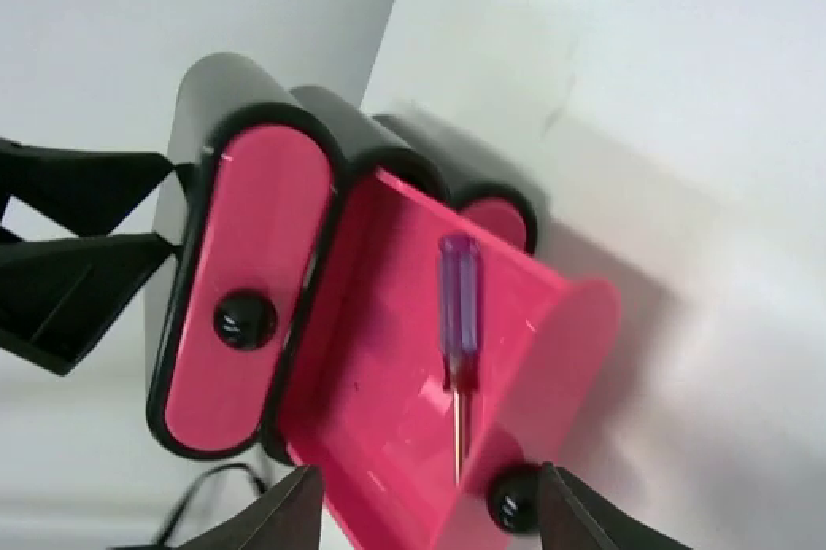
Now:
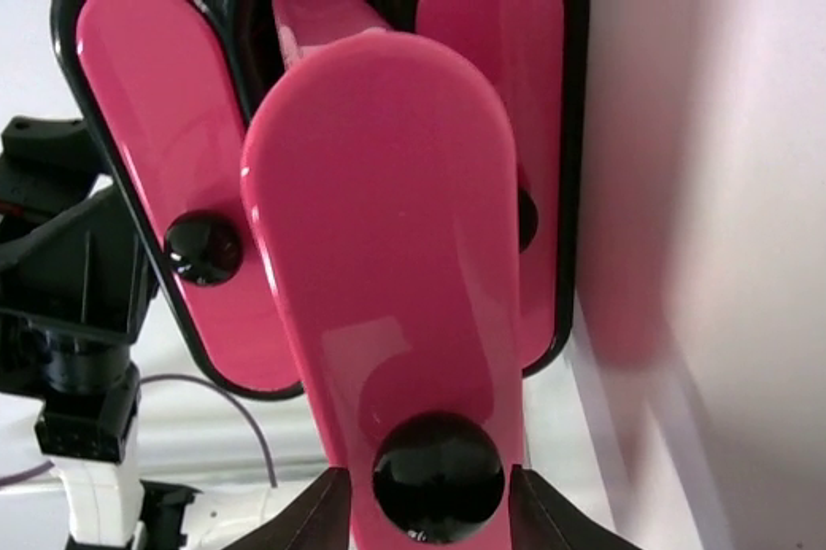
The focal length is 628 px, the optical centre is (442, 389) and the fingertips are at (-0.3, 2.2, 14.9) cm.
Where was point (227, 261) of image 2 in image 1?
[265, 336]
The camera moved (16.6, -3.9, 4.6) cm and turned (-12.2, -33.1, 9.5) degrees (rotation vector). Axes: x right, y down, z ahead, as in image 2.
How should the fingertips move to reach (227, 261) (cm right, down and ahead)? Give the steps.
Match in image 1: (265, 336)
Lens distortion: small
Corrected for the turn = (265, 336) rotated by (12.2, 33.1, -9.5) degrees = (620, 193)
Disparity in x = 620 - 227 = 393 px
Pixels from centre = 620 - 442 = 178 px
Depth = (focal length * move right - pixels from centre * move ahead) / disparity = (628 * 16.6 - 178 * 4.6) / 393 = (10424.8 - 818.8) / 393 = 9606 / 393 = 24.4 cm
Right of the camera = (x - centre x) * depth / focal length = (227 - 442) * 24.4 / 628 = -8.4 cm
Down from the camera = (y - centre y) * depth / focal length = (261 - 389) * 24.4 / 628 = -5.0 cm
Offset = (right, down, depth) - fingertips = (-8.4, -5.0, 24.4) - (-0.3, 2.2, 14.9) = (-8.1, -7.2, 9.5) cm
Is that point where the fingertips would close? no
